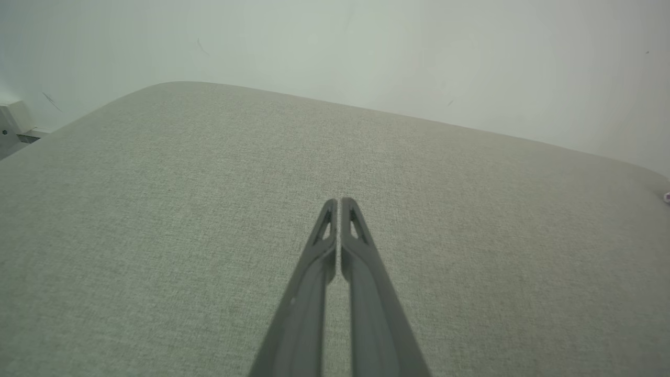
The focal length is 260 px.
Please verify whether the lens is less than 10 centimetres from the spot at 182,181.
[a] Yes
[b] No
b
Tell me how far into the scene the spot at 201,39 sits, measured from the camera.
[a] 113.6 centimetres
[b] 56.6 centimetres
b
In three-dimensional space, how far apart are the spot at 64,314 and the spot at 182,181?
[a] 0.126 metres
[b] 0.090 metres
a
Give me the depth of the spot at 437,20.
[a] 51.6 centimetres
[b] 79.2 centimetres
a
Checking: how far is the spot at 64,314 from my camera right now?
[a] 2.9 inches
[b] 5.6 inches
b
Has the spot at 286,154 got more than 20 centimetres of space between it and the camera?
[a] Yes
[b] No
a
